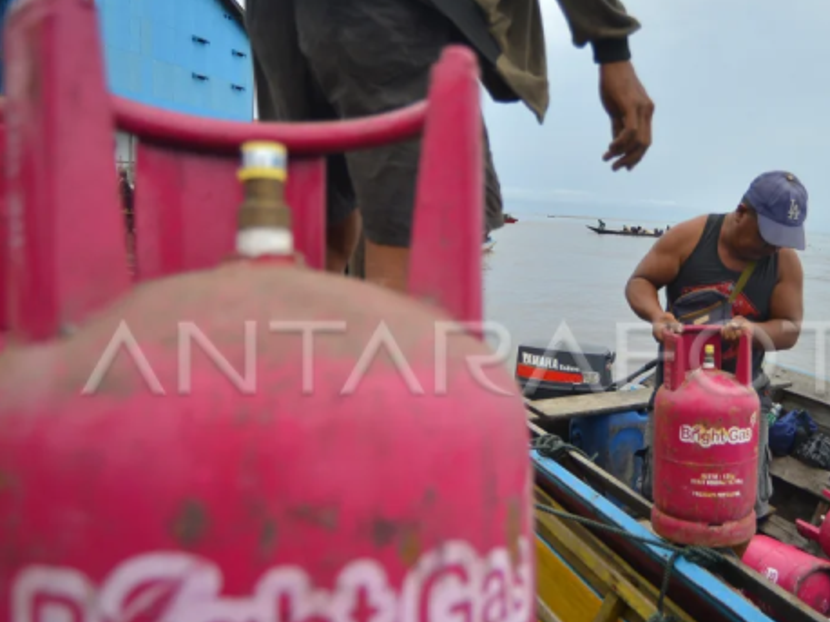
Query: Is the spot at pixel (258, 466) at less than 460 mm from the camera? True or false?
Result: false
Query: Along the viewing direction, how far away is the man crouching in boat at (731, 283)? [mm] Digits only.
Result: 2823
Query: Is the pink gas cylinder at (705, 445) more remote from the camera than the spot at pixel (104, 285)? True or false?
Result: true
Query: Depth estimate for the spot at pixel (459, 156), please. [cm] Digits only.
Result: 87.1
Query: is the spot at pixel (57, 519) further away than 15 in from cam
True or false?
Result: true
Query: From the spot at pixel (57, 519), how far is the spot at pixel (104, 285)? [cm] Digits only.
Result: 21.6
